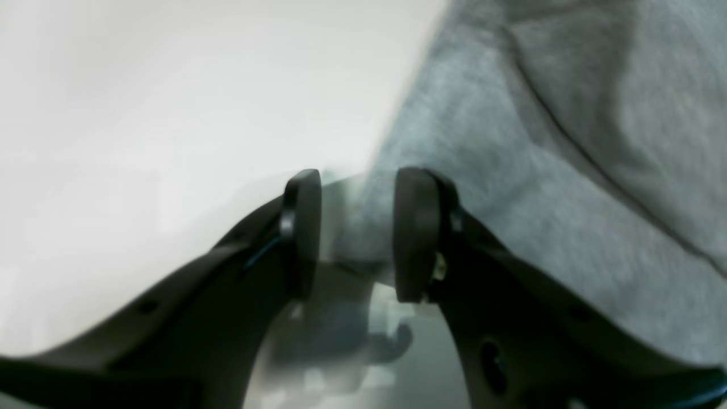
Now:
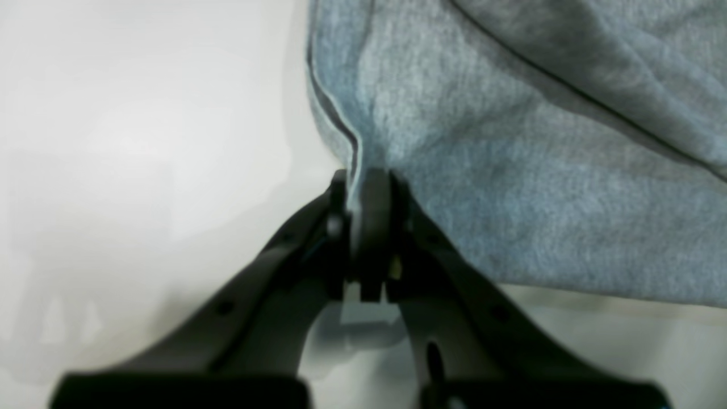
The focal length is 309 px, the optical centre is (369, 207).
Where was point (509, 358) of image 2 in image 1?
on the gripper
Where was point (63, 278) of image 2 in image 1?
out of view
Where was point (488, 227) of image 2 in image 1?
out of view
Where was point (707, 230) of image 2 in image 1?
out of view
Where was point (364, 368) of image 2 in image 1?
out of view
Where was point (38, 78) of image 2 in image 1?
out of view
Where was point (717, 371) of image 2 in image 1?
out of view
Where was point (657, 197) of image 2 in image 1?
out of view
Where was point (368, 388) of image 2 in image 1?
out of view
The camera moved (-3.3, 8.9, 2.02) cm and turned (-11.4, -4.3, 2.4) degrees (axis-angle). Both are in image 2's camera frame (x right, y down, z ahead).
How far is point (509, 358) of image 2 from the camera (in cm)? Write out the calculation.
In image 1: it moves with the camera, so can't triangulate
Estimated depth ≈ 5.3 cm
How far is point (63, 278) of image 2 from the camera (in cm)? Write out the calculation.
In image 1: out of view, so can't triangulate
Estimated depth ≈ 11.5 cm
